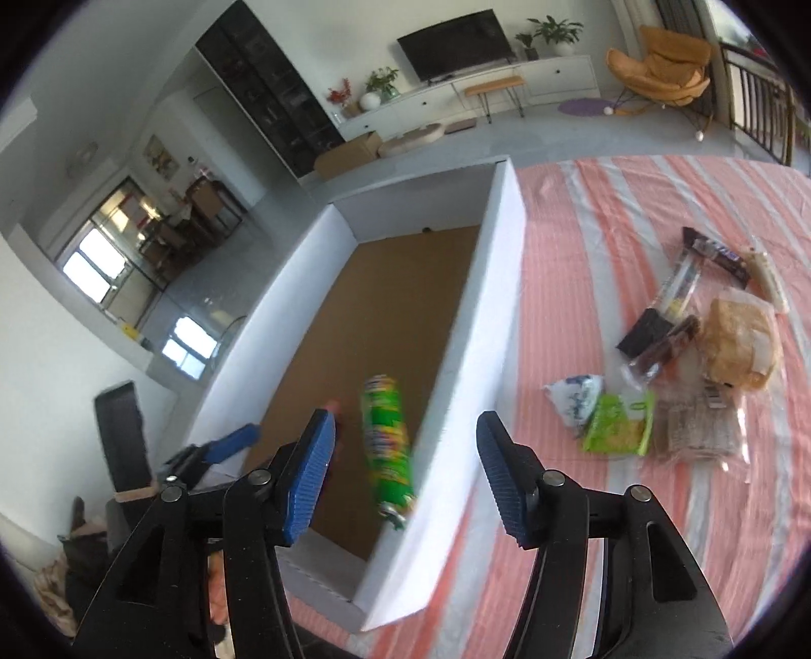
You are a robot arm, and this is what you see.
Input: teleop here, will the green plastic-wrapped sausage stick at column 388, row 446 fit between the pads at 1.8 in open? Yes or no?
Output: yes
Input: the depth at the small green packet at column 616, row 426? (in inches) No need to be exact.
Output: 7 in
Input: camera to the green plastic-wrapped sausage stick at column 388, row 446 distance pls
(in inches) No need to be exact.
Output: 7 in
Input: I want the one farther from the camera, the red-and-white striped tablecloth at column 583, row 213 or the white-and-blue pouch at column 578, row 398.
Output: the red-and-white striped tablecloth
